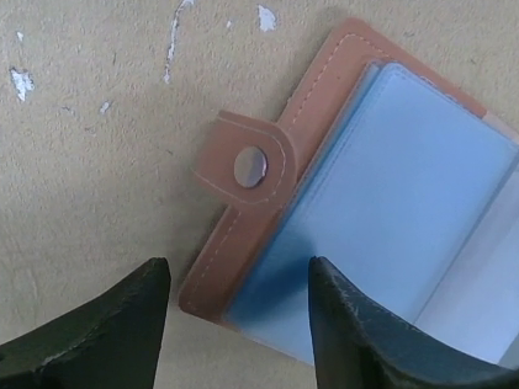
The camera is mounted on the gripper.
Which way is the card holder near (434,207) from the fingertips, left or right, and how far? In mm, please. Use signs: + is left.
-63
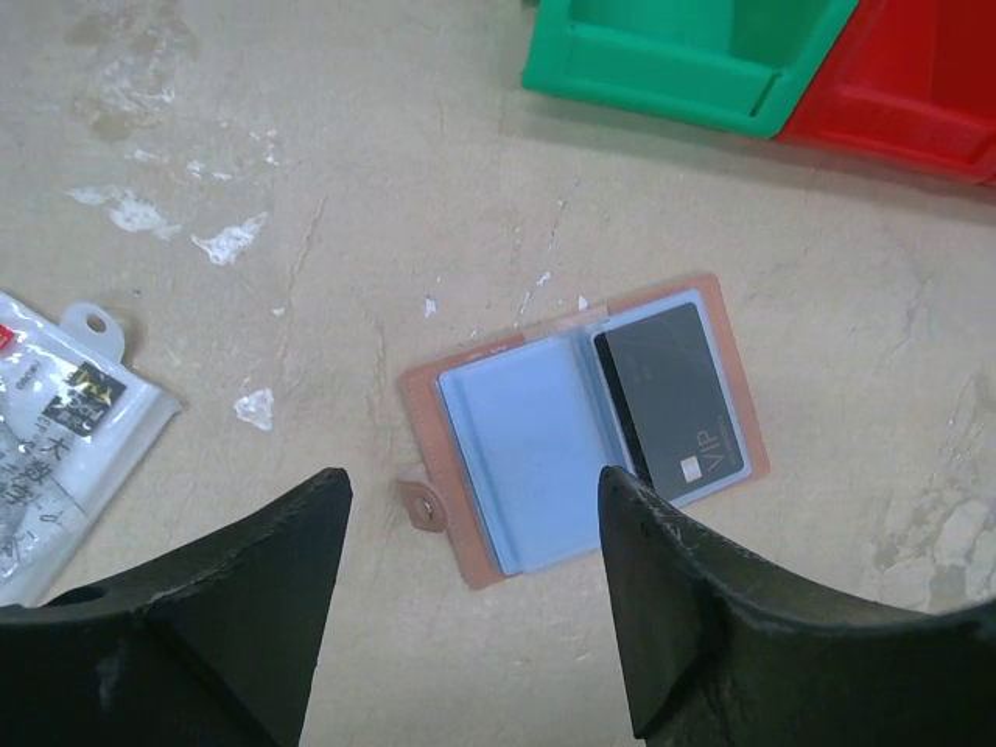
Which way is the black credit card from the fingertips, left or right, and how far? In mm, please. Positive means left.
-80
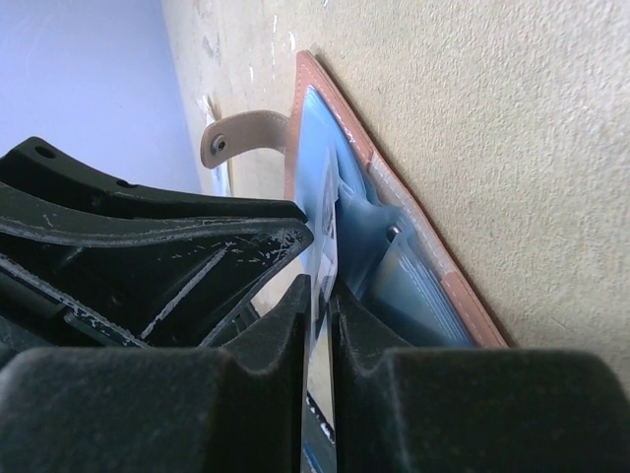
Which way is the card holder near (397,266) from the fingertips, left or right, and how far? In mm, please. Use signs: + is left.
-23
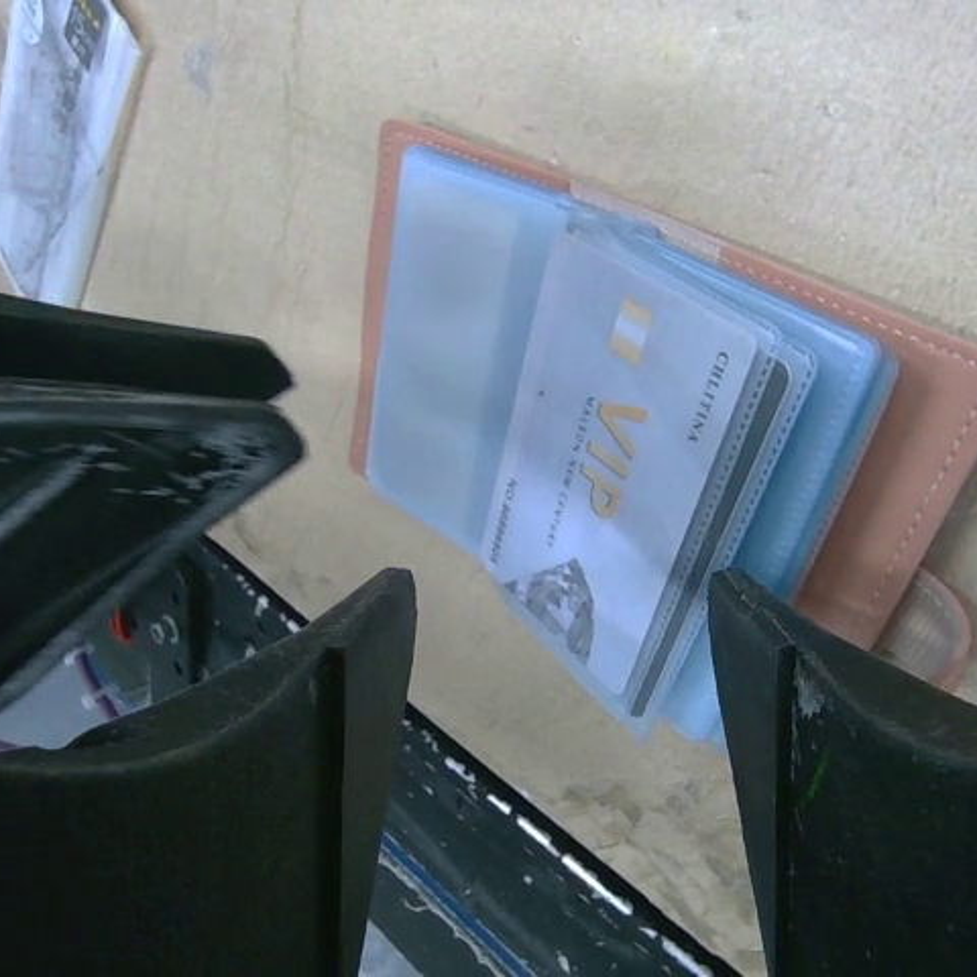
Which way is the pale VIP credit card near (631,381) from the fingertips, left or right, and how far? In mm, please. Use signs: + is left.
-14
